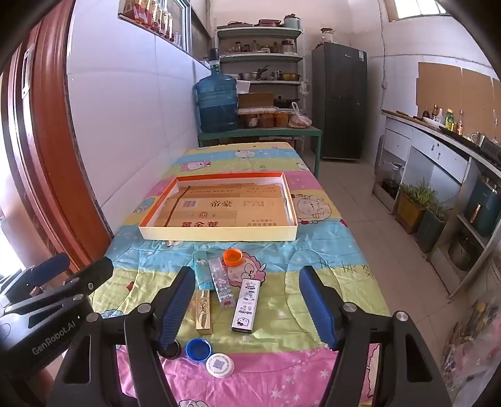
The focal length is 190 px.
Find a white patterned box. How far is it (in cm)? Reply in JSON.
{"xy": [247, 305], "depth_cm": 22.9}
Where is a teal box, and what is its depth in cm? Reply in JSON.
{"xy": [201, 269], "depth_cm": 28.0}
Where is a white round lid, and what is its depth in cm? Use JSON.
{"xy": [220, 364], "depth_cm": 16.4}
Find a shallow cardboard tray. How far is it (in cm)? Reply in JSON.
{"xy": [219, 233], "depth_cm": 32.9}
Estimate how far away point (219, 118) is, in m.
1.121
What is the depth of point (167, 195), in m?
0.459
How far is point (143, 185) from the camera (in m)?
0.510
